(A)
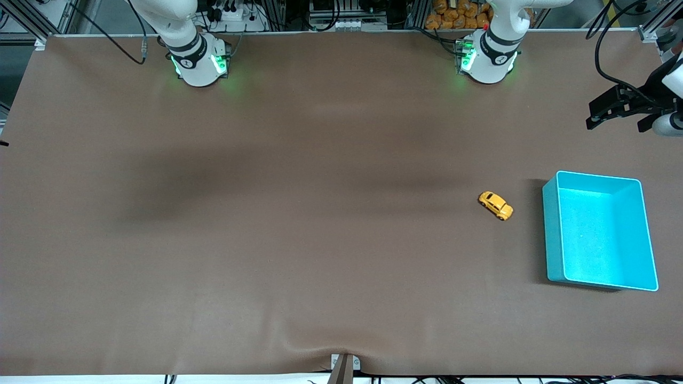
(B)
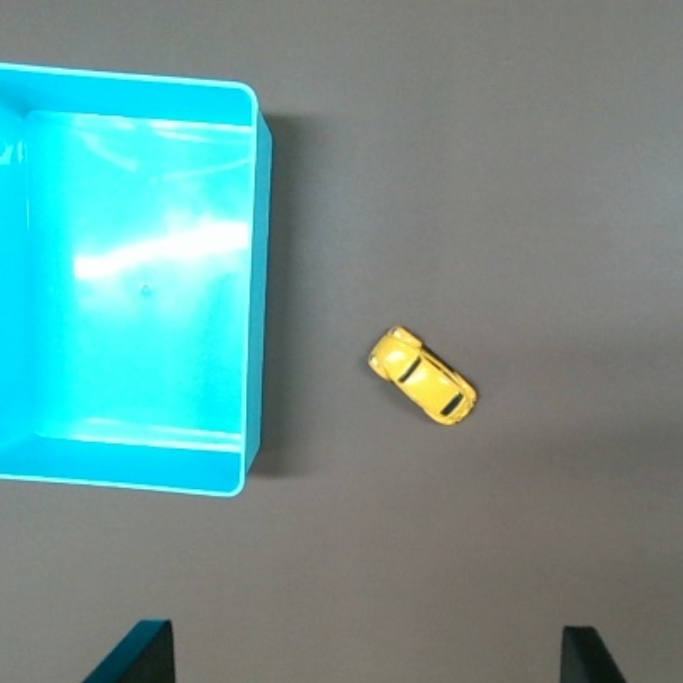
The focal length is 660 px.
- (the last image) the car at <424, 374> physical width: 1.7 inches.
